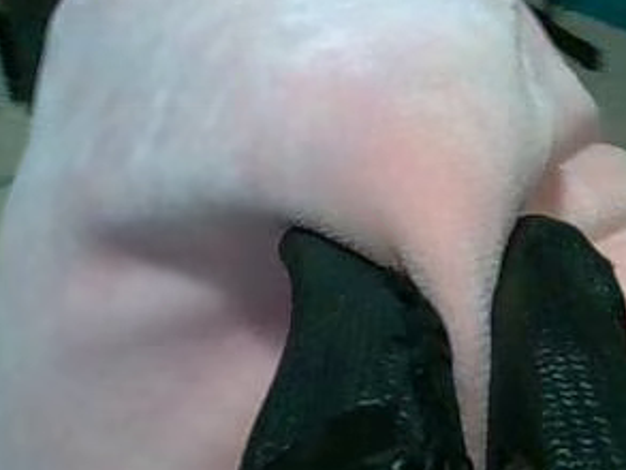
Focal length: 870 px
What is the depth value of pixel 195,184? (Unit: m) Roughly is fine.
Approx. 0.10 m
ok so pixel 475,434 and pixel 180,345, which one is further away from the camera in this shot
Pixel 180,345
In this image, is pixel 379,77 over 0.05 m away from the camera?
Yep
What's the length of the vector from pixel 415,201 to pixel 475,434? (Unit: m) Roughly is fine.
Approx. 0.02 m
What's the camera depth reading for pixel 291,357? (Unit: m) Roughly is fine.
Approx. 0.07 m
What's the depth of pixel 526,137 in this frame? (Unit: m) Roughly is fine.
Approx. 0.09 m
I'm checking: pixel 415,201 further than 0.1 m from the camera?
Nope
